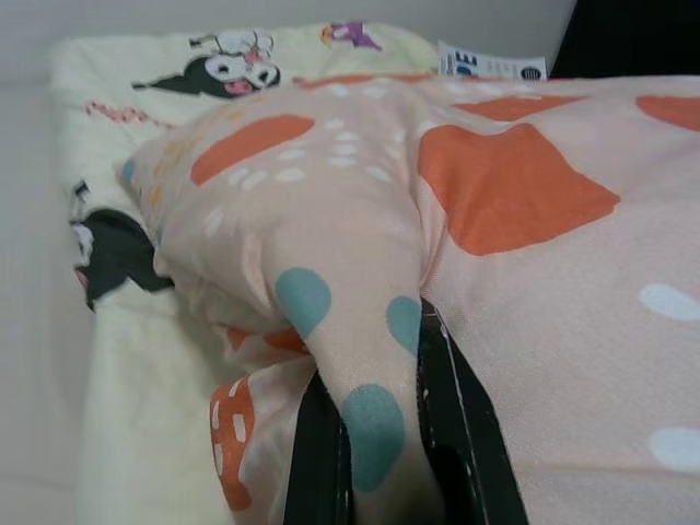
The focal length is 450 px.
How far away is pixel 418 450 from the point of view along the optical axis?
0.067 m

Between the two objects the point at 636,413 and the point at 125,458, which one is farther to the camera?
the point at 125,458

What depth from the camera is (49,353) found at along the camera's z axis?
1.194ft

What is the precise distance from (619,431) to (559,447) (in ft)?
0.037

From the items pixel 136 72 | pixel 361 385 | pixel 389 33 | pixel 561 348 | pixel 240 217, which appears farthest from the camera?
pixel 389 33

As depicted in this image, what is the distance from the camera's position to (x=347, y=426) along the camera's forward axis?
0.068 metres

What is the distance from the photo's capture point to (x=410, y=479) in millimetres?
66

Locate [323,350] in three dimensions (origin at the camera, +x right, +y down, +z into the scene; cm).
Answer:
(-0.5, 1.4, 7.3)

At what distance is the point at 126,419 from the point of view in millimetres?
282

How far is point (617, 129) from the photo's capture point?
14.2 cm

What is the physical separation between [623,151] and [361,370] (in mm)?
113

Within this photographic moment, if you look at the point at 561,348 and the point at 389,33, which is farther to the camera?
the point at 389,33

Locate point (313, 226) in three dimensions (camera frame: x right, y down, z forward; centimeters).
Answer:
(-0.9, -0.8, 9.7)

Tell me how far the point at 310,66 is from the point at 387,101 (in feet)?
2.075

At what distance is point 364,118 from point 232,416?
10.8 cm

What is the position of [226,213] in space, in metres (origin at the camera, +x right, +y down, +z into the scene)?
(-0.035, -0.014, 0.123)

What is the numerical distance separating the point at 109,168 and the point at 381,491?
498 mm

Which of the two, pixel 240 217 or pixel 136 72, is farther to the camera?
pixel 136 72

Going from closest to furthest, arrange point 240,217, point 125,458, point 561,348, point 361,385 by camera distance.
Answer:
point 361,385
point 561,348
point 240,217
point 125,458

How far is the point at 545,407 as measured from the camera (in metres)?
0.086

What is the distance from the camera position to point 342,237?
92mm

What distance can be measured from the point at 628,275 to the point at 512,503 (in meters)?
0.063

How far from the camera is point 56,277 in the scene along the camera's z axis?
41.4 centimetres
